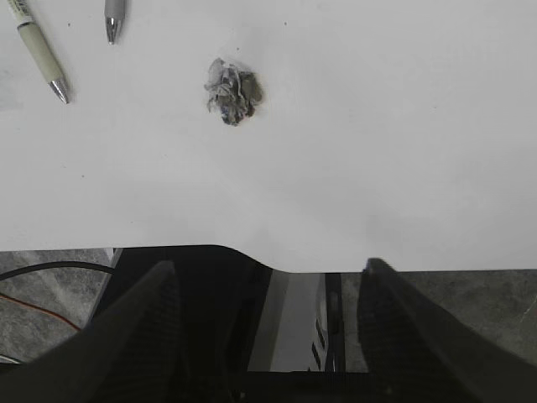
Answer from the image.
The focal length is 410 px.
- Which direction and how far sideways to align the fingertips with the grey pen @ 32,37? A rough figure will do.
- Left 150 mm
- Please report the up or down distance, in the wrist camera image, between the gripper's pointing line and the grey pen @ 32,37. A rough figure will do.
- Up 49 mm
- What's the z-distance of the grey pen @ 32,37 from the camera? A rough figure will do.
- About 273 mm
